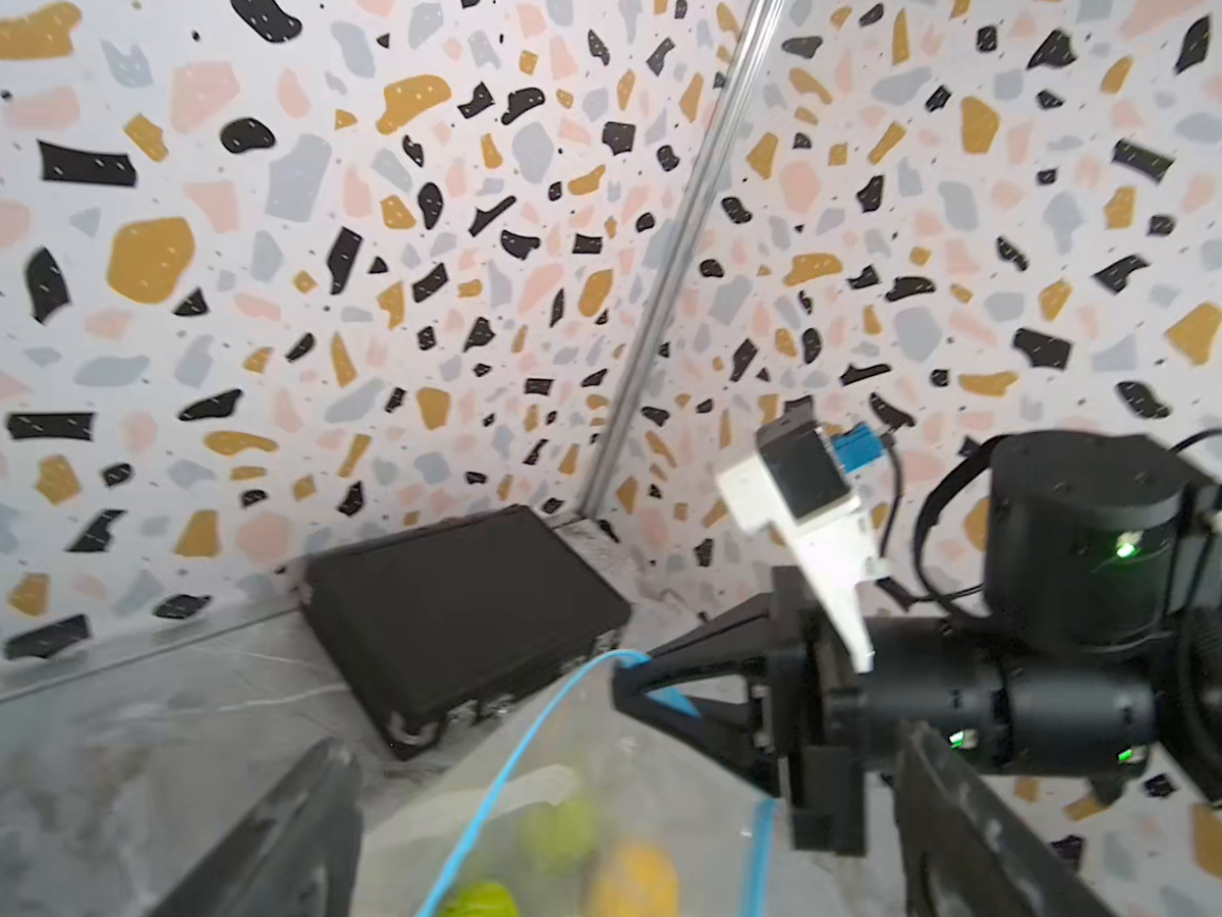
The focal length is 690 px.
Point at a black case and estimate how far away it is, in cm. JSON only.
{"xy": [451, 613], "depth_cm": 66.8}
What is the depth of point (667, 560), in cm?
101.7
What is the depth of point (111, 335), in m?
0.504
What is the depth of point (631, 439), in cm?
105.1
